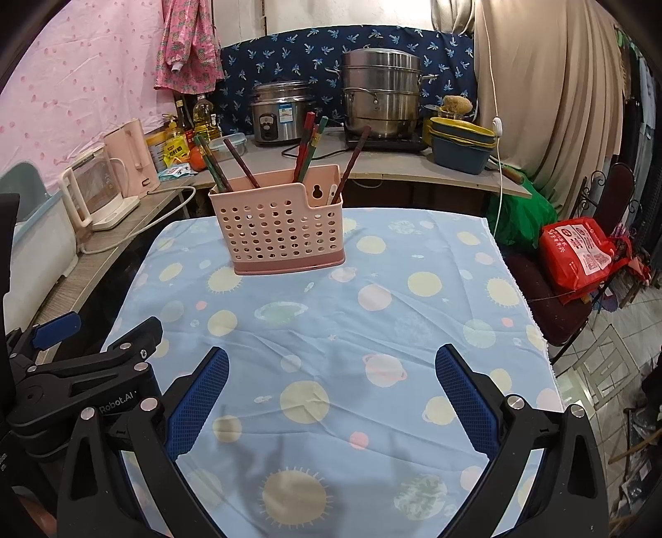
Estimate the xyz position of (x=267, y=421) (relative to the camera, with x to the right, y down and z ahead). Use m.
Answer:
(-0.068, 0.150, 0.233)

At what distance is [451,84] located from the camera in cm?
77.0

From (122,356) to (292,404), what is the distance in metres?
0.20

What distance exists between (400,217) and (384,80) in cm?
48.9

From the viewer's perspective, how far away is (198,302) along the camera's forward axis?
36.2cm

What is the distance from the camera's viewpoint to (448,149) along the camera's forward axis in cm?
63.6

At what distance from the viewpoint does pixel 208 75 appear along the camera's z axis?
2.584 ft

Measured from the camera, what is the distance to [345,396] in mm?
253

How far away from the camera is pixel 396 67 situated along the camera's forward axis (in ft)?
1.85

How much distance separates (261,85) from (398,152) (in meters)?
0.57

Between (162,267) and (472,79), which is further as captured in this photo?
(472,79)

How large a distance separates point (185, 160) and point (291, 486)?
99.4cm

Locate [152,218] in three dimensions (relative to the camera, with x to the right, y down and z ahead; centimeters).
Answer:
(-44.3, -14.8, 50.4)

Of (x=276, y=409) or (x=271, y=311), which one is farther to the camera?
(x=271, y=311)

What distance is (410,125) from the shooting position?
0.74 m

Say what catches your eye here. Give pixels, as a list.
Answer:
- red bag (579, 252)

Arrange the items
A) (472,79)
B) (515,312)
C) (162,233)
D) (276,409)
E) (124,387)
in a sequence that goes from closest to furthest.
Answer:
(124,387), (276,409), (515,312), (162,233), (472,79)

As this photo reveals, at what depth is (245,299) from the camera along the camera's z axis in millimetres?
364
